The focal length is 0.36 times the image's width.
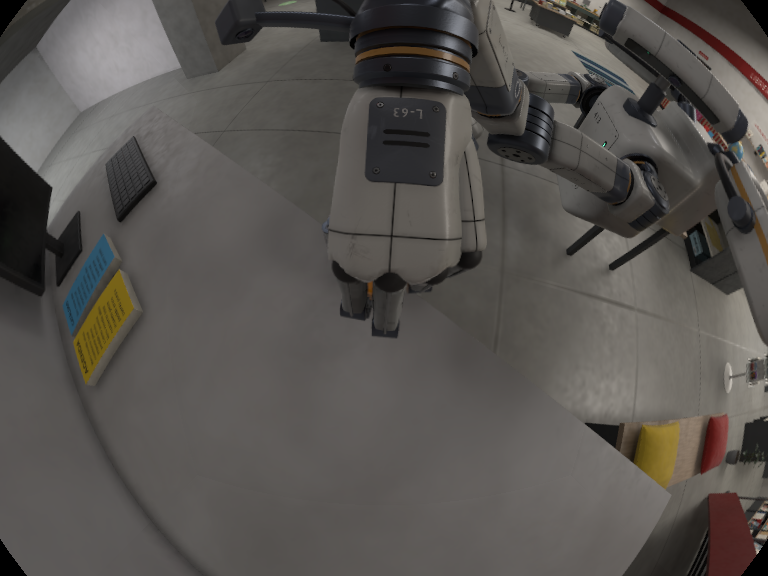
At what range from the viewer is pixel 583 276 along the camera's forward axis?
1577 millimetres

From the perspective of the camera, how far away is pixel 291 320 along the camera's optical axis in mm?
354

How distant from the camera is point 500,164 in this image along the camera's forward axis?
73.98 inches

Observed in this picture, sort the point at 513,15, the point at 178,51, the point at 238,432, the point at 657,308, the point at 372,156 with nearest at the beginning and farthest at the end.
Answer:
the point at 372,156, the point at 238,432, the point at 657,308, the point at 178,51, the point at 513,15

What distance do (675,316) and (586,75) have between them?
99.00 inches

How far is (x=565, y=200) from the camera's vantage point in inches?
20.68

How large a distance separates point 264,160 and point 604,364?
9.393 ft

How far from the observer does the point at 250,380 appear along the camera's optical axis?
0.33 metres

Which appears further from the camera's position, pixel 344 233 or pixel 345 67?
pixel 345 67

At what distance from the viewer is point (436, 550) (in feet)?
0.81

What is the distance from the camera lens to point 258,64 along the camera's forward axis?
99.66 inches

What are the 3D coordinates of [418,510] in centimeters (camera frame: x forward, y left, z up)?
(27.2, -4.4, -28.5)

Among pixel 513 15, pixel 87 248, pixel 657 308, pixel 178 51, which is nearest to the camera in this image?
pixel 87 248

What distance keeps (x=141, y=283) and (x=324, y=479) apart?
0.45 metres

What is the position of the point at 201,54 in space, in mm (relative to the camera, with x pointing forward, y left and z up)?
(2225, 2513, 3215)

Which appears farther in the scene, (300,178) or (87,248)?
(300,178)

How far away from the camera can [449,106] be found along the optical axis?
10.4 centimetres

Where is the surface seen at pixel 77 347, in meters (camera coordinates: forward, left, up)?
(0.294, 0.610, -0.118)

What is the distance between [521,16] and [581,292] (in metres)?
8.06

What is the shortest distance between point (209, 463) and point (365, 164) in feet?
1.38

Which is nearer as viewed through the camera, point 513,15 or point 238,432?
point 238,432

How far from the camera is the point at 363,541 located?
254 mm

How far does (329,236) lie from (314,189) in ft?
5.92
